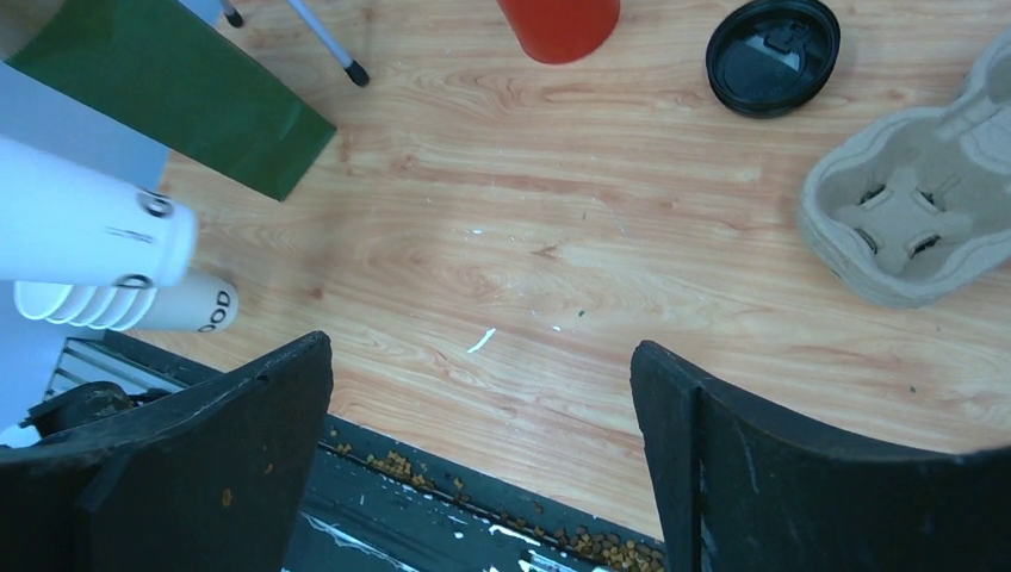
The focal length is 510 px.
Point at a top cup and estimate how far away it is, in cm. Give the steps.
Position in the image: (93, 231)
Endpoints: (91, 285), (99, 172)
Apparent size = sqrt((99 - 91)**2 + (285 - 172)**2) = 113 px
Actual size ~ 7.3 cm
Depth = focal length * actual size / apparent size = 510 * 7.3 / 113 = 32.9 cm
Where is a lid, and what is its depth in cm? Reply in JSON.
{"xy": [774, 44], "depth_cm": 39.9}
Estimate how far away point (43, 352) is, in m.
0.694
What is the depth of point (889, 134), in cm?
31.2
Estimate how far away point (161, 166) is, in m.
0.726
